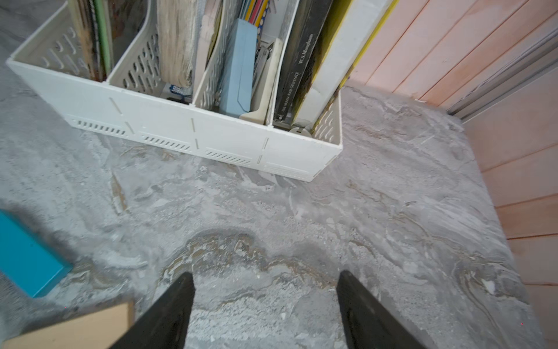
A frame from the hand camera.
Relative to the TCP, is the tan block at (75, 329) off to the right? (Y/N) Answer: N
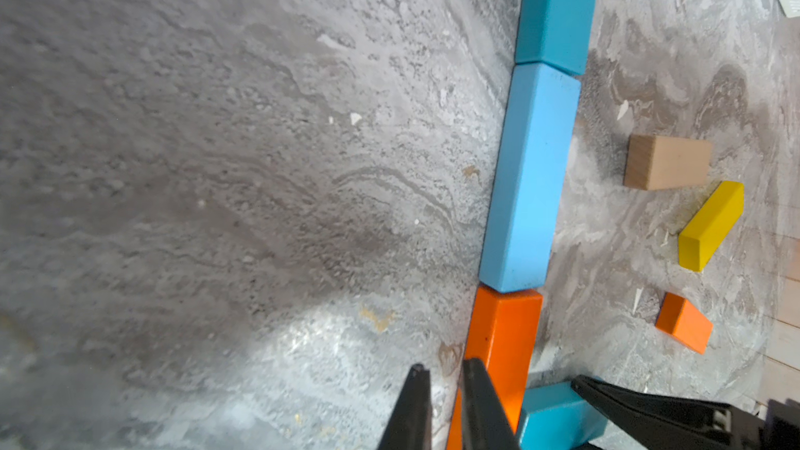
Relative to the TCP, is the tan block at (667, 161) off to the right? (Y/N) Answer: Y
